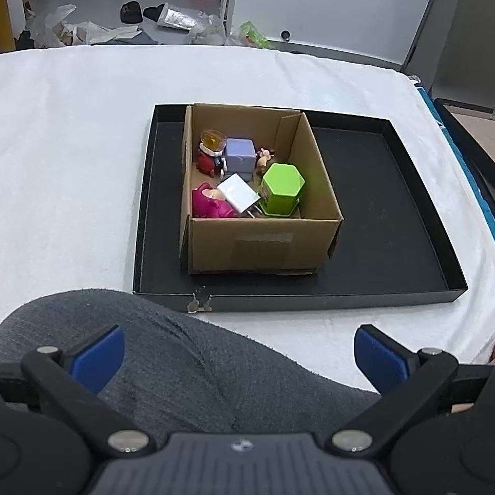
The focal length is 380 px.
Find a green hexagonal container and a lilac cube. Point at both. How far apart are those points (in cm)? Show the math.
Green hexagonal container: pixel (282, 188), depth ≈ 46.2 cm
Lilac cube: pixel (241, 153), depth ≈ 49.6 cm
Difference across the image ≈ 7.1 cm
Depth difference = 49.6 − 46.2 = 3.4 cm
Straight-line distance = √(difference across the image² + depth difference²) = √(7.1² + 3.4²) = 7.9 cm
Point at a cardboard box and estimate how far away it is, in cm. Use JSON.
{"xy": [260, 245], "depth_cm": 39.1}
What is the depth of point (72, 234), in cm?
45.5
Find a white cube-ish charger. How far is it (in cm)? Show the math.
Location: (240, 193)
Edge pixels: (224, 180), (251, 206)
Size in the image = √((251 − 224)² + (206 − 180)²) = 37 px
Physical size ≈ 4.8 cm
Distance = focal length × physical size / size in the image = 380 × 4.8 / 37 = 49.3 cm
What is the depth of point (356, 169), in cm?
59.8
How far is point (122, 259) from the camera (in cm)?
44.4
